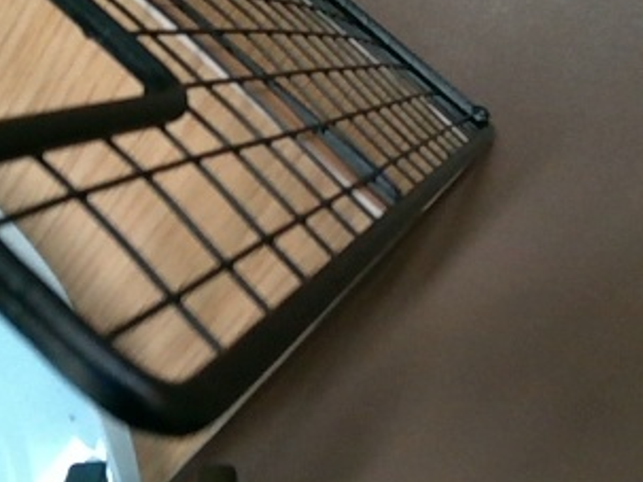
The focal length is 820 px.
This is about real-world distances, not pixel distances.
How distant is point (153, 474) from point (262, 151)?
77 mm

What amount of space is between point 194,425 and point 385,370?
269 mm

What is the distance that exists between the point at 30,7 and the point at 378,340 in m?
0.206

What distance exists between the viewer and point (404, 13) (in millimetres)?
295

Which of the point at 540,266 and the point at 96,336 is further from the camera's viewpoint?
the point at 540,266

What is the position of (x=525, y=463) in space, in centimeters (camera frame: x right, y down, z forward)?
(7.4, 8.2, 31.9)

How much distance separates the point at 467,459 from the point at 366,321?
65mm

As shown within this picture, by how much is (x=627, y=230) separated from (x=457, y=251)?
0.185 ft

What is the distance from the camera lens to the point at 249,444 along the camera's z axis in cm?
35.2

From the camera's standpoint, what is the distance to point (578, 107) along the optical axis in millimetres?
286

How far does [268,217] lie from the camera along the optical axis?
132 millimetres

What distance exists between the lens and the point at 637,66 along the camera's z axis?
0.915 ft

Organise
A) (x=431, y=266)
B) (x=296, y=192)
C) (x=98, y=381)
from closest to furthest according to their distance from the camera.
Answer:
(x=98, y=381) < (x=296, y=192) < (x=431, y=266)

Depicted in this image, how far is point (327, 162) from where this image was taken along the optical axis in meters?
0.147

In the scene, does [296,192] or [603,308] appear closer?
[296,192]

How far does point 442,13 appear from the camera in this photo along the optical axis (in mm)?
292

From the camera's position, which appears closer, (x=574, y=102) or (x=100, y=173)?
(x=100, y=173)

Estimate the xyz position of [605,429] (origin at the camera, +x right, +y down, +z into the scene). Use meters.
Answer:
(0.099, 0.067, 0.308)

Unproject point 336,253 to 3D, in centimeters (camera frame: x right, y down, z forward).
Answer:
(0.2, 0.2, 11.2)

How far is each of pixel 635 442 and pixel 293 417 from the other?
4.97 inches

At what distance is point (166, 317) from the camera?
6.36 inches

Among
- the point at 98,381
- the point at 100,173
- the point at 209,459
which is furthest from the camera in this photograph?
the point at 209,459

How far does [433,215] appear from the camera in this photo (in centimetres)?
30.8
